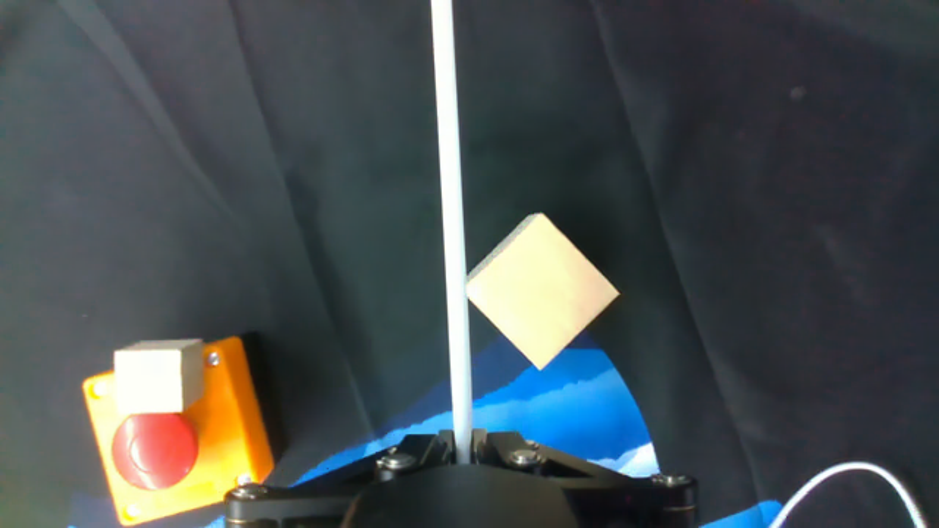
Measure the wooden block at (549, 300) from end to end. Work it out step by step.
True span ≈ 6.3 cm
Edge pixels: (496, 247), (580, 331)
Span in the image = √((580 − 496)² + (331 − 247)²) = 119 px
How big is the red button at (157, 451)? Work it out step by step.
True span ≈ 3.9 cm
Edge pixels: (112, 451), (197, 451)
Span in the image = 197 − 112 = 85 px
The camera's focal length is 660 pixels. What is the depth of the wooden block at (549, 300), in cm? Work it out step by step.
Distance from the camera = focal length × true span ÷ span in the image = 660 × 6.3 ÷ 119 = 34.9 cm
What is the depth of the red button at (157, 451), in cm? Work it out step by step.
Distance from the camera = focal length × true span ÷ span in the image = 660 × 3.9 ÷ 85 = 30.3 cm
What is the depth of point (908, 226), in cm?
41.1
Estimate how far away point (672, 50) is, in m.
0.403
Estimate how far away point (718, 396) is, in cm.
41.0
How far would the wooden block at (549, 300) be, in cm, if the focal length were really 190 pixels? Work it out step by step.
Distance from the camera = focal length × true span ÷ span in the image = 190 × 6.3 ÷ 119 = 10.1 cm
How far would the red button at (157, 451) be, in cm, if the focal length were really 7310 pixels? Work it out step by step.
Distance from the camera = focal length × true span ÷ span in the image = 7310 × 3.9 ÷ 85 = 335.4 cm
